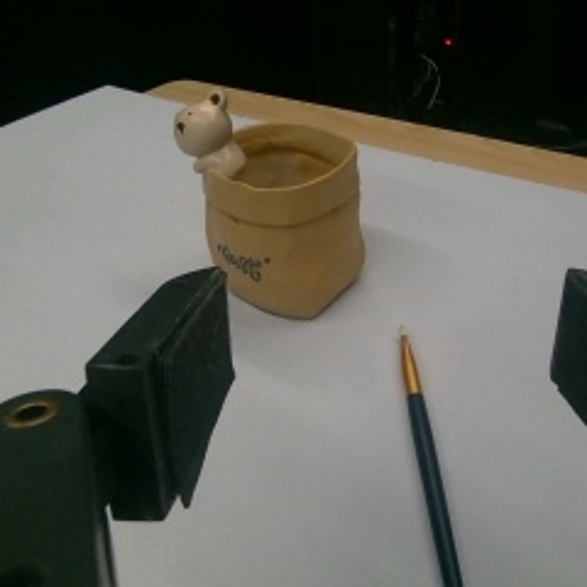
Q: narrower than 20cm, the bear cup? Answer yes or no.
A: yes
